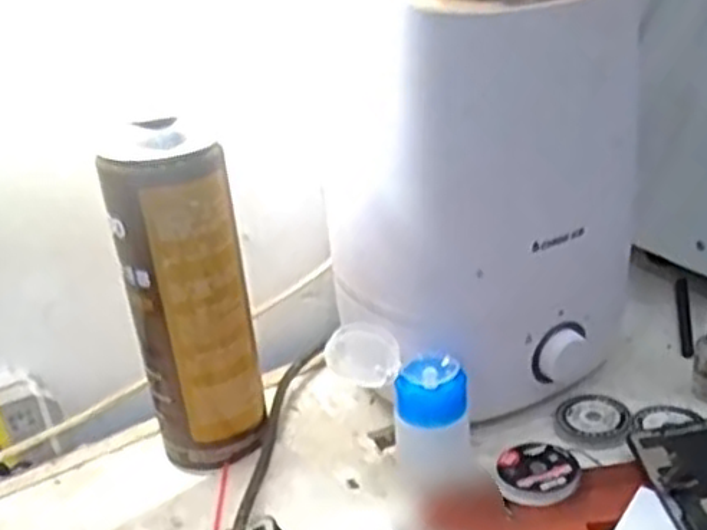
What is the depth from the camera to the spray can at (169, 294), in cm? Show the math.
Opposite edges: (149, 120), (227, 463)
Actual size parallel to the image plane ≈ 19.9 cm
Apparent size = √((227 − 149)² + (463 − 120)²) = 352 px
Focal length ≈ 920 px
Depth = focal length × actual size / apparent size = 920 × 19.9 / 352 = 52.0 cm
